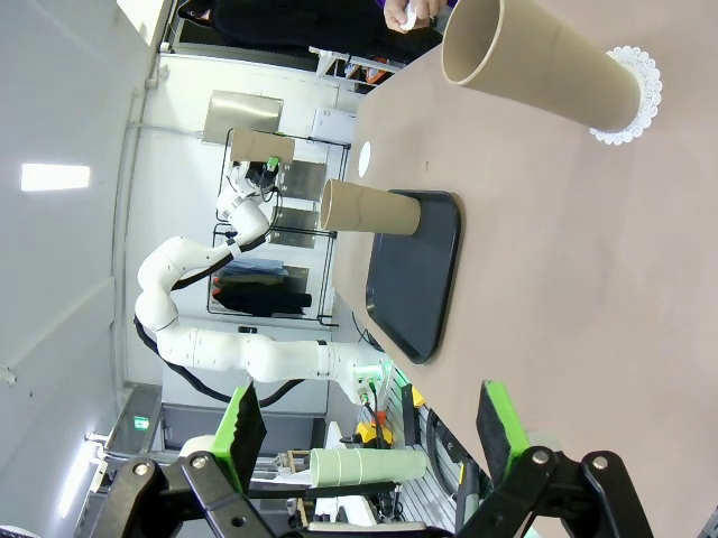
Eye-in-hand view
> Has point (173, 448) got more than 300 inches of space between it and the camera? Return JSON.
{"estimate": false}
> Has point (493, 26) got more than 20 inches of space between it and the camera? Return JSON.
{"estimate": false}
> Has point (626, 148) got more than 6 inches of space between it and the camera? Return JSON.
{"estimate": true}
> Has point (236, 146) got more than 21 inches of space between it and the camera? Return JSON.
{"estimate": true}
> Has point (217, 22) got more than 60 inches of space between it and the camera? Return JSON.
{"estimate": true}
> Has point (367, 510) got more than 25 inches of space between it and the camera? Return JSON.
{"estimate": true}
